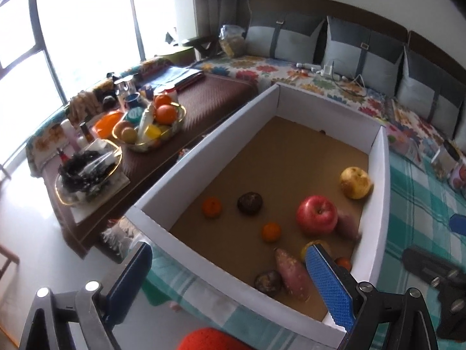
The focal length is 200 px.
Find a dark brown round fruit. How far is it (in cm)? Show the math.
Location: (250, 201)
Edges: (237, 203), (262, 203)
Apparent span = 262 − 237 = 25 px
Actual span ≈ 4.2 cm
Depth = focal length × actual span / apparent span = 200 × 4.2 / 25 = 33.6 cm
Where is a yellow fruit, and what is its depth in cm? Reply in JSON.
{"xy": [355, 183], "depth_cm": 31.4}
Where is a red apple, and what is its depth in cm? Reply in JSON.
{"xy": [316, 214], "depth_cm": 27.0}
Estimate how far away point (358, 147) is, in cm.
43.3
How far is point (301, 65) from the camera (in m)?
1.039
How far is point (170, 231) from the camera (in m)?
0.320
